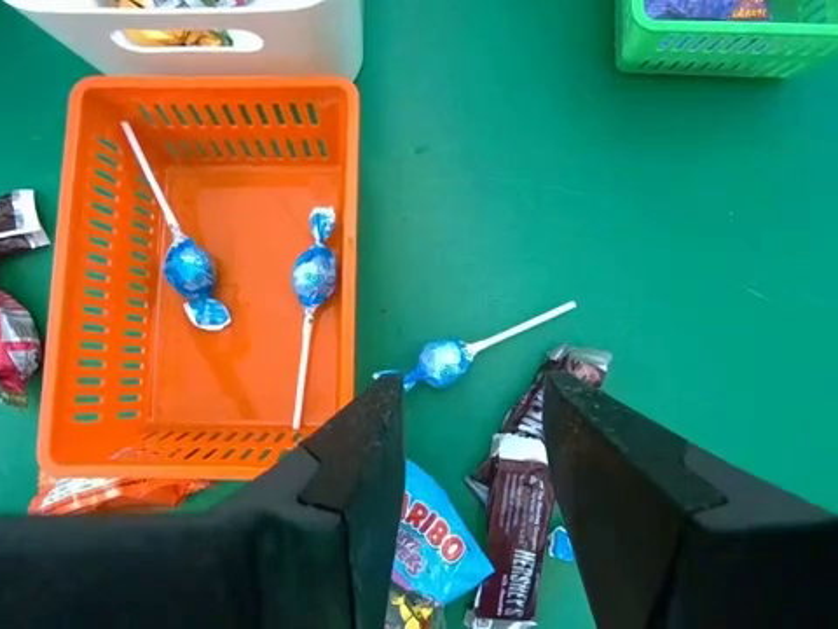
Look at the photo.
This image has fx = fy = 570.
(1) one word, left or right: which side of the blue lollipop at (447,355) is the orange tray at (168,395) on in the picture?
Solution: Left.
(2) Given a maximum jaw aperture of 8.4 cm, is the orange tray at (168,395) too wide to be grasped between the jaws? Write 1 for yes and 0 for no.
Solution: 1
